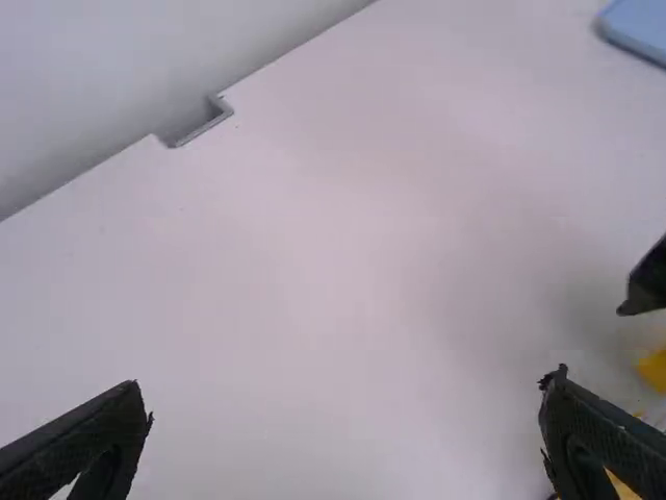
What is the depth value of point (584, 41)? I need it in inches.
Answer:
16.3 inches
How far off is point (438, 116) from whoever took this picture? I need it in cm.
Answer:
35.9 centimeters
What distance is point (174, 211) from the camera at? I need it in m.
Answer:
0.307 meters
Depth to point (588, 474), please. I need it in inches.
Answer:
3.2 inches
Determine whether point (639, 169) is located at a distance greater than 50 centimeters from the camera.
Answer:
No
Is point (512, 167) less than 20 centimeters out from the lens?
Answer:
No
